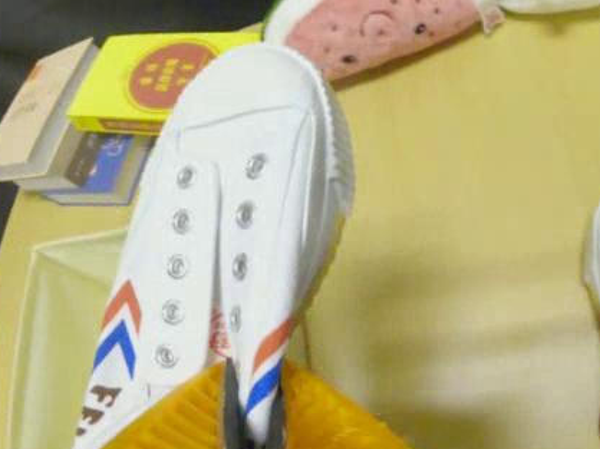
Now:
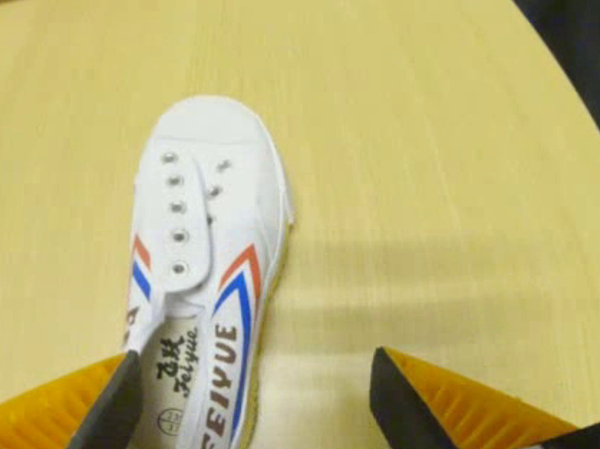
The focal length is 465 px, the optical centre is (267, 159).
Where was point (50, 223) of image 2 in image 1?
[535, 304]
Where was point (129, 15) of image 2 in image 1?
[485, 98]
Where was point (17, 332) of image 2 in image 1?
[535, 391]
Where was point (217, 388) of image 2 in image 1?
out of view
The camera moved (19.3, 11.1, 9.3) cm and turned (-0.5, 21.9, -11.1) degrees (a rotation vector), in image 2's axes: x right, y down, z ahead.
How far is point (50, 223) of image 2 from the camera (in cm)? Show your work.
Same point in image 1: (535, 304)
Lens distortion: too large to triangulate
Estimated depth ≈ 26.9 cm
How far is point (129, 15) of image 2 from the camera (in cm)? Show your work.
Same point in image 1: (485, 98)
Lens distortion: too large to triangulate
Estimated depth ≈ 41.9 cm
